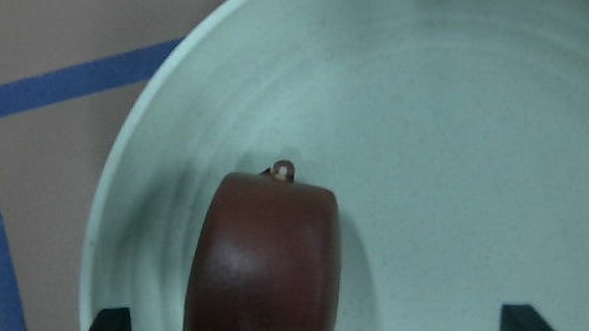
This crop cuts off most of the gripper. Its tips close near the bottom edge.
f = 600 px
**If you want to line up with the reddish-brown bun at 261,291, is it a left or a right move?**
left

